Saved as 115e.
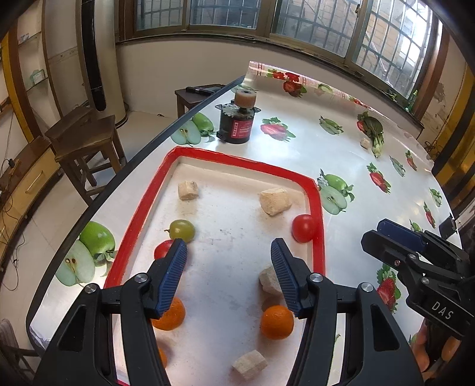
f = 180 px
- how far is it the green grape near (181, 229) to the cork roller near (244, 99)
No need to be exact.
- 8 in.
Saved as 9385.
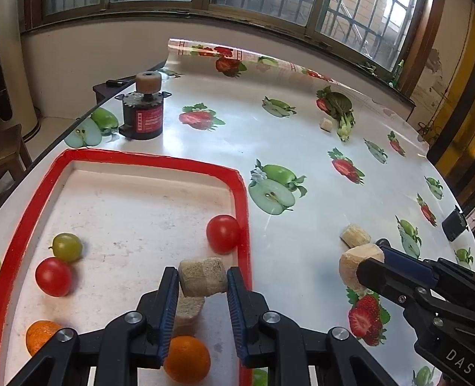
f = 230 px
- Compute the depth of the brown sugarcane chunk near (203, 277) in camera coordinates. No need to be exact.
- 4 in.
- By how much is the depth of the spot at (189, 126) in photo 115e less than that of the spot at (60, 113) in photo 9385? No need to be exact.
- 45 in.
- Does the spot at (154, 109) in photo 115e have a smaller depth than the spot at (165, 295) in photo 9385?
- No.
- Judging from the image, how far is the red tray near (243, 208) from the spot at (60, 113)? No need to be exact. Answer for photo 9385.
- 81 in.
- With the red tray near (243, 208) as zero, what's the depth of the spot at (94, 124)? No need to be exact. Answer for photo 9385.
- 2 in.
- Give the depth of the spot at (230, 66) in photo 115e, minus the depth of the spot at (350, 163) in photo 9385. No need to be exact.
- 28 in.
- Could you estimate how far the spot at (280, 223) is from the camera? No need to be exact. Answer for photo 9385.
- 10 in.
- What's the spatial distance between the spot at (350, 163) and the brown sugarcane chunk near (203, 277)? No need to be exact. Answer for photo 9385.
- 15 in.
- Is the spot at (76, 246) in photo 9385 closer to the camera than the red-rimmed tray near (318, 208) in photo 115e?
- Yes.
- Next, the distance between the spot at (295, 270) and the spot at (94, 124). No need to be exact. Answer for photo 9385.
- 13 in.
